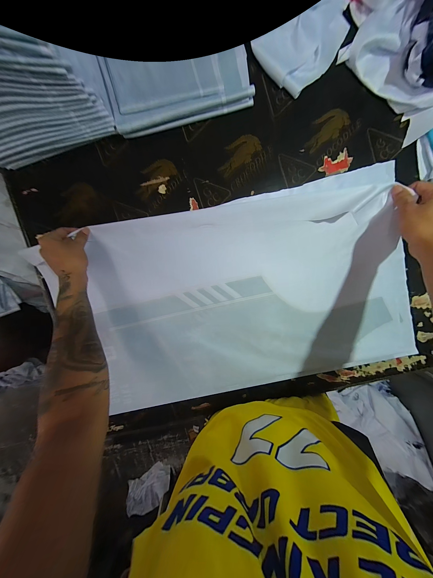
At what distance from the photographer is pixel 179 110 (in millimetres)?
392

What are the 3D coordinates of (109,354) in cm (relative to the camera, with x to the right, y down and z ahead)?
(-26.5, 16.1, 45.1)

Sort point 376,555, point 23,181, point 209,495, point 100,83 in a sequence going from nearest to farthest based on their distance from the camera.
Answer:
1. point 376,555
2. point 209,495
3. point 100,83
4. point 23,181

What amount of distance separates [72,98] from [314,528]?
26.91 inches

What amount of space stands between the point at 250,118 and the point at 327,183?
21.9cm

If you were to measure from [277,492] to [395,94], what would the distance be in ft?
2.322

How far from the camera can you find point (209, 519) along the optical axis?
0.540ft

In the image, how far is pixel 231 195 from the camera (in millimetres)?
421

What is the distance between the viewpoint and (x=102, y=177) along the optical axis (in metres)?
0.412

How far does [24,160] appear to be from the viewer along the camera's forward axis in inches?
16.12

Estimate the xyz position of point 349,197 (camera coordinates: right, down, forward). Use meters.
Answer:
(0.275, -0.188, 0.378)

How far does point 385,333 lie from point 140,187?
67.0 cm

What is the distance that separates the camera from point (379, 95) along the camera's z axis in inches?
15.12

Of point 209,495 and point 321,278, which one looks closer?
point 209,495

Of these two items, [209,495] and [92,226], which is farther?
[92,226]

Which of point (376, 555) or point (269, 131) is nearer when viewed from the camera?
point (376, 555)

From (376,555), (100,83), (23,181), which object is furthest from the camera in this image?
(23,181)

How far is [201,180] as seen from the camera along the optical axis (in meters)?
0.418

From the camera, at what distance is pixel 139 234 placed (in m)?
0.437

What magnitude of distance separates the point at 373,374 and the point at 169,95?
0.790 m

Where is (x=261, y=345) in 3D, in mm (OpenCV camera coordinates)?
(112, 138, 451)

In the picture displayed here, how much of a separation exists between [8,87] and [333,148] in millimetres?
616

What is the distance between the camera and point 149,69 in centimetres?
37.6
